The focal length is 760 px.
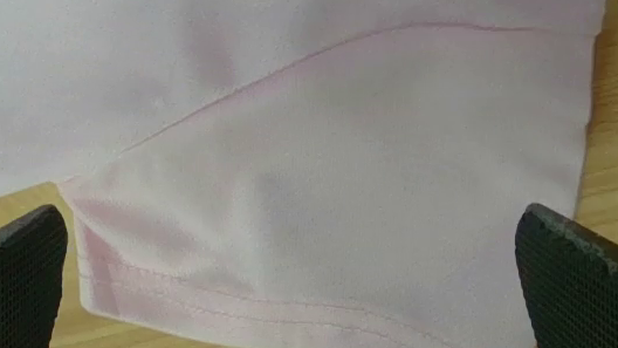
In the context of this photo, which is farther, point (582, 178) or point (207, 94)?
point (207, 94)

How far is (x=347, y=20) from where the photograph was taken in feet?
0.696

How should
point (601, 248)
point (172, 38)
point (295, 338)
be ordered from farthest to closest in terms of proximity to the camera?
point (295, 338) → point (172, 38) → point (601, 248)

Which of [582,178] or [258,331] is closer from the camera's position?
[582,178]

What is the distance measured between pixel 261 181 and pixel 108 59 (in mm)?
63

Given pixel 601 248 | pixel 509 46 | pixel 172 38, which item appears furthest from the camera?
pixel 172 38

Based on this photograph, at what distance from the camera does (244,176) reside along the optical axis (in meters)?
0.240

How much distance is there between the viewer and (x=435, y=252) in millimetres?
230

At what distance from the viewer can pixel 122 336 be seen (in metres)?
0.279

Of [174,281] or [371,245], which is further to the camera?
[174,281]

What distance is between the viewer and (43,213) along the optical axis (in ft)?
0.450

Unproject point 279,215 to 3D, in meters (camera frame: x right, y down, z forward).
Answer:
(-0.010, 0.013, 0.241)

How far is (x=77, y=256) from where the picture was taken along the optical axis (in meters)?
0.272

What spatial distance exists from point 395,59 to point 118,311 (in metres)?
0.139

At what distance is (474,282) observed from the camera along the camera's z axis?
0.230 m

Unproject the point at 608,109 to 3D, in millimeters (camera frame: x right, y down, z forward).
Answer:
(79, -17, 200)

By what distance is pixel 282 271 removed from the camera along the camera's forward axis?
249 mm

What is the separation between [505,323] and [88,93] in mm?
151

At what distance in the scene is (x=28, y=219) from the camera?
132mm

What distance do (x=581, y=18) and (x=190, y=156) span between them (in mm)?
125

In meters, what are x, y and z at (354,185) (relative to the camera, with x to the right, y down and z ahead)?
(0.014, 0.003, 0.230)

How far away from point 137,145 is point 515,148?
120 mm
